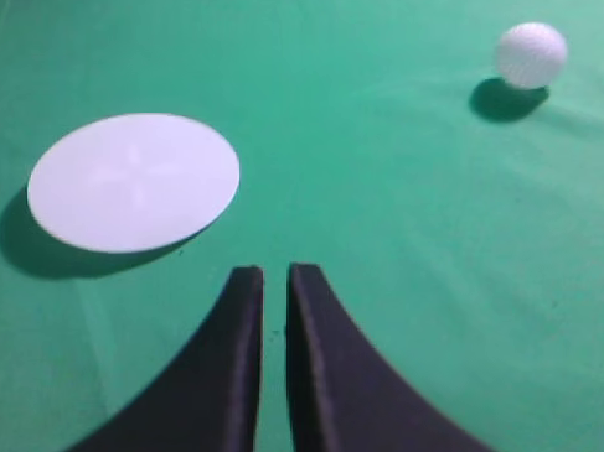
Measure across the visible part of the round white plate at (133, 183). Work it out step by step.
Actual span ≈ 11.9 cm
Opposite edges: (29, 183), (238, 183)
Span in pixels = 238 - 29 = 209 px
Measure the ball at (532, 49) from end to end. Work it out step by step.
Actual span ≈ 3.9 cm
Opposite edges: (532, 22), (532, 88)
Span in pixels = 88 - 22 = 66 px
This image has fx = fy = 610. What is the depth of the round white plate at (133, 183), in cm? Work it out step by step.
Depth = focal length · actual span / span in pixels = 610 · 11.9 / 209 = 34.7 cm
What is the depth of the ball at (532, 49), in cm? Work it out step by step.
Depth = focal length · actual span / span in pixels = 610 · 3.9 / 66 = 36.0 cm
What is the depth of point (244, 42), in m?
0.478
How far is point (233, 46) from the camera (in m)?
0.475
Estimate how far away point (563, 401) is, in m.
0.227
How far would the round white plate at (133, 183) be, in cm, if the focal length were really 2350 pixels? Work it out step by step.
Depth = focal length · actual span / span in pixels = 2350 · 11.9 / 209 = 133.8 cm
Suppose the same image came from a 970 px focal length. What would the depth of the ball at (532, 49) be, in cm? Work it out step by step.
Depth = focal length · actual span / span in pixels = 970 · 3.9 / 66 = 57.3 cm
